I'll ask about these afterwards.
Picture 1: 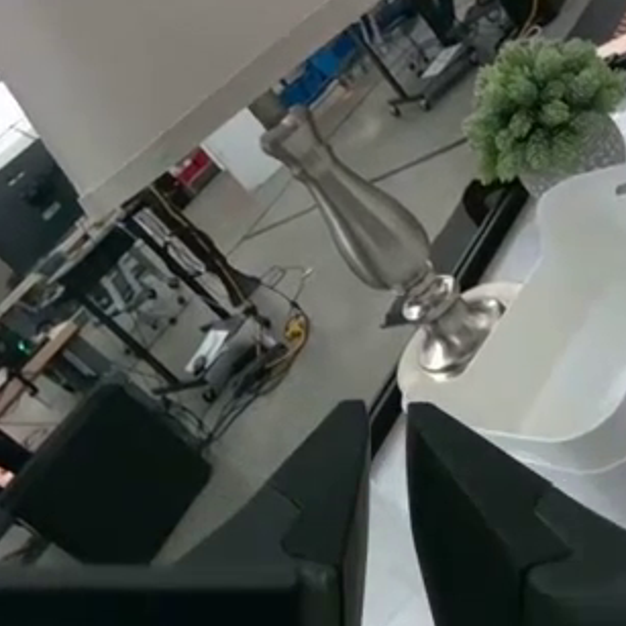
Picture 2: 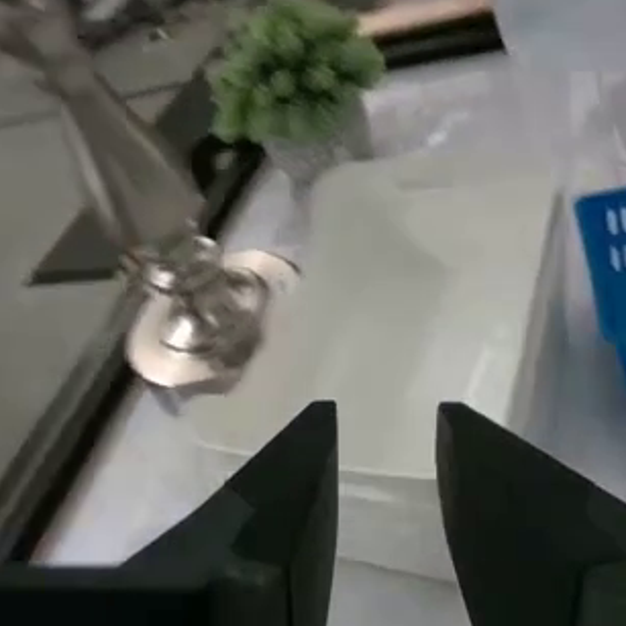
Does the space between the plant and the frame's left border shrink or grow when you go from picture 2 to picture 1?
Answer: Grow
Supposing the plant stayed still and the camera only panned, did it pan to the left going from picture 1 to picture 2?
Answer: No
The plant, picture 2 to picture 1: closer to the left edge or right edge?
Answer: Right edge
